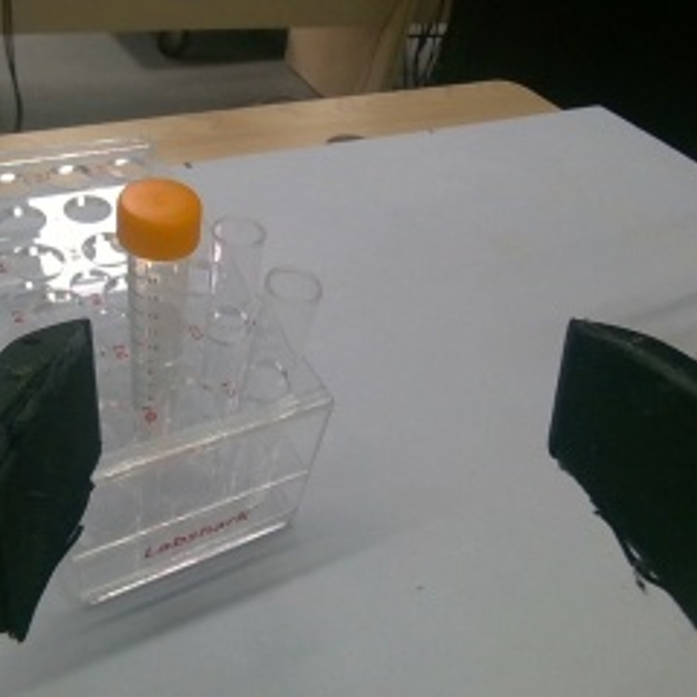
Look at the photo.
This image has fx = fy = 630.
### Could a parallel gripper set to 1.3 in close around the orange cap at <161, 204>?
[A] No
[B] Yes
B

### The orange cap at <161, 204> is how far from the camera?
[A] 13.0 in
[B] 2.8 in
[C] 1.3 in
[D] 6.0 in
D

